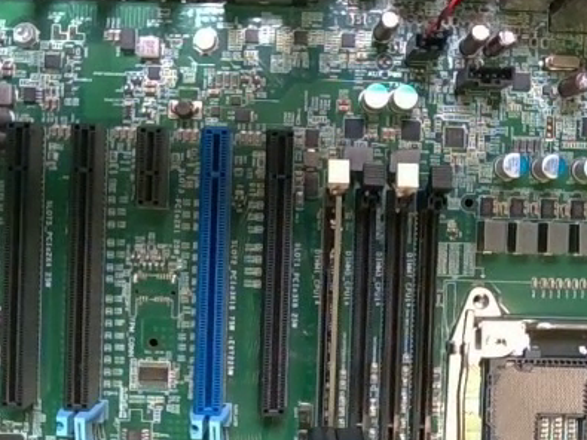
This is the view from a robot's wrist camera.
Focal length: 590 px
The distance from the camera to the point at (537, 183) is 0.196 m.
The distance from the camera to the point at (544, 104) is 0.197 m.
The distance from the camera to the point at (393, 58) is 0.195 m.
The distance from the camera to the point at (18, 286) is 0.184 m.
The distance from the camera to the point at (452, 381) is 0.192 m.
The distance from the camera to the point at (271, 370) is 0.190 m.
